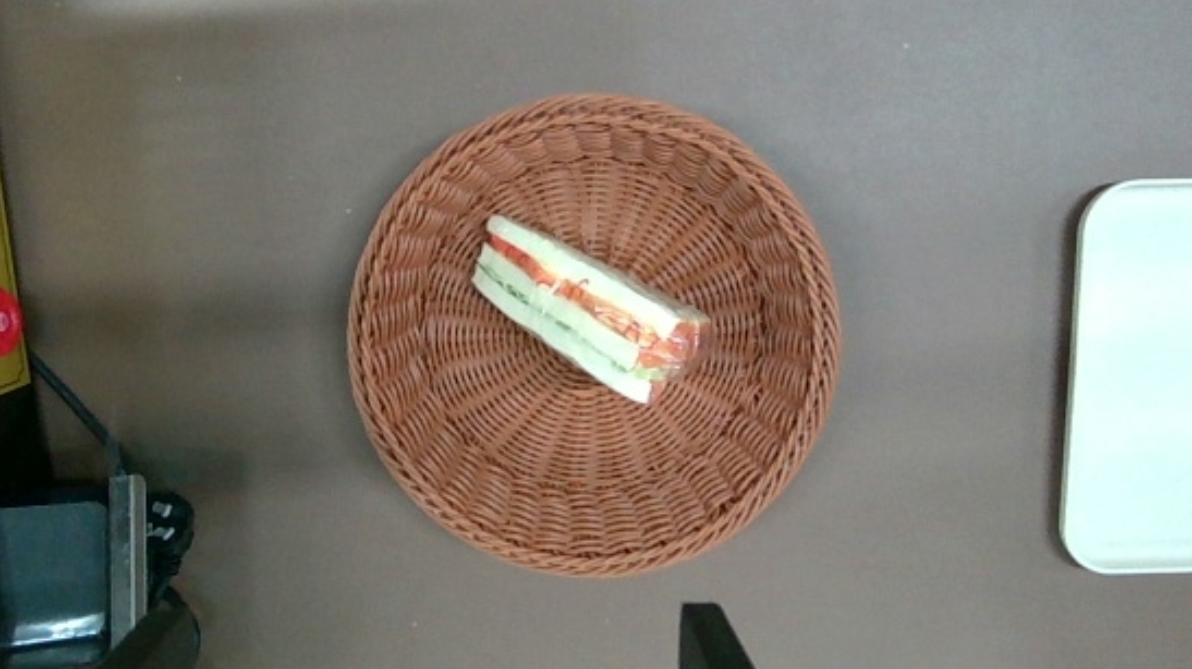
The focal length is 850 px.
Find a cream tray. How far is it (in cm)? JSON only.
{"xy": [1162, 378], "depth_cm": 55.8}
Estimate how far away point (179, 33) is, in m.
0.538
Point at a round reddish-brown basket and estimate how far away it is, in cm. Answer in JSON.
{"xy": [511, 469], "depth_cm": 55.9}
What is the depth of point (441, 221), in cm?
52.6
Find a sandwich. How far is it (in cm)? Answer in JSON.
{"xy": [587, 306], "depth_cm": 45.2}
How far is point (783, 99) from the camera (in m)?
0.539
